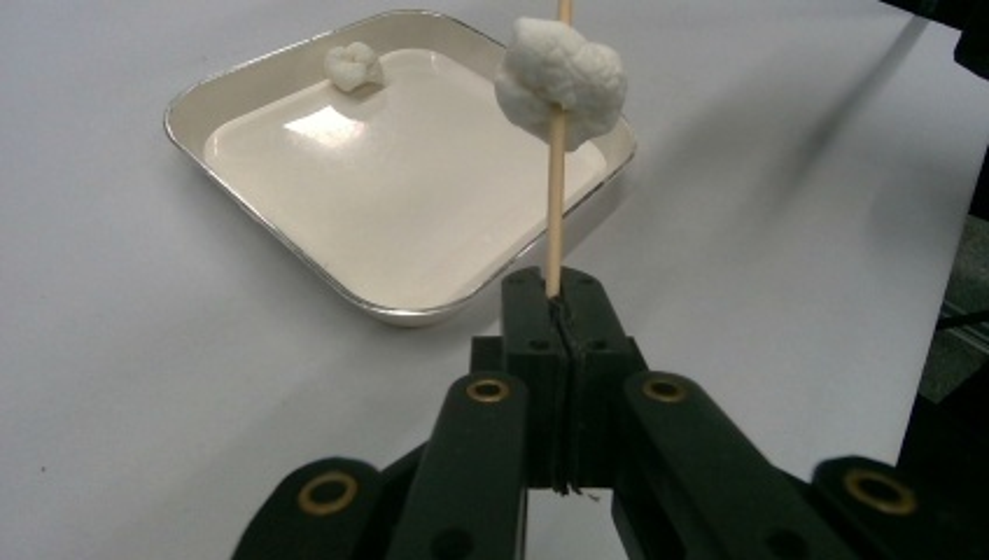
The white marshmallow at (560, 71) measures 2.8 cm across.
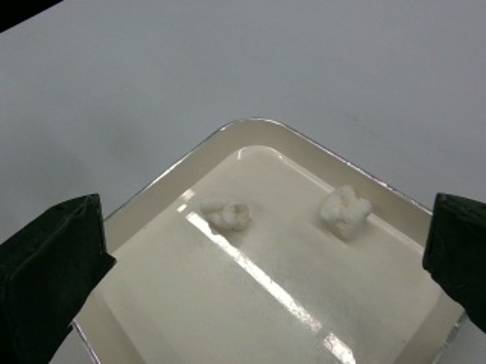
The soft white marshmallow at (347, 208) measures 2.1 cm across.
